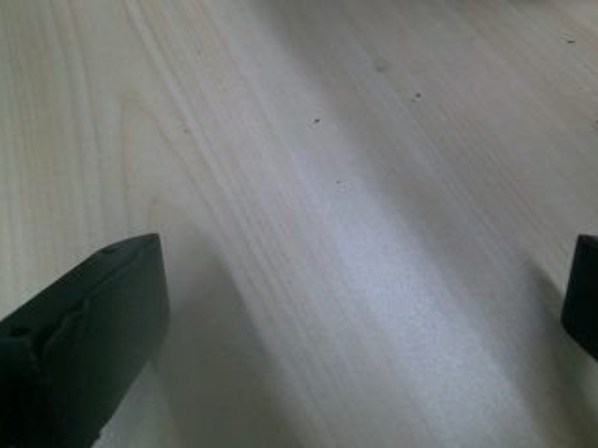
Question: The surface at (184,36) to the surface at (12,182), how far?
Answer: 2.8 inches

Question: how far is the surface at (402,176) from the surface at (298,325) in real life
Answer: 2.0 inches

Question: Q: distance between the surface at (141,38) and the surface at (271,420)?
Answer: 5.2 inches

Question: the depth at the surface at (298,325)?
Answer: 3.8 inches

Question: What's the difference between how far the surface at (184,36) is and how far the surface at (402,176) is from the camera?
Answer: 1.3 inches

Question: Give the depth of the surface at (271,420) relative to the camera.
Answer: 3.5 inches

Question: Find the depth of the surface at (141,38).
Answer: 5.8 inches

